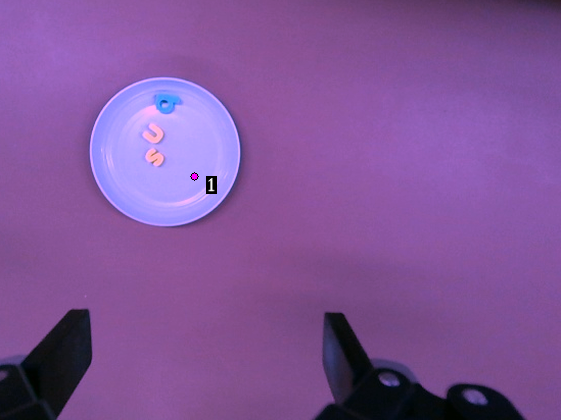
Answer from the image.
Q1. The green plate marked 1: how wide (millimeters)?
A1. About 199mm.

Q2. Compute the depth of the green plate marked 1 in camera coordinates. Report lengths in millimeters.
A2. About 550mm.

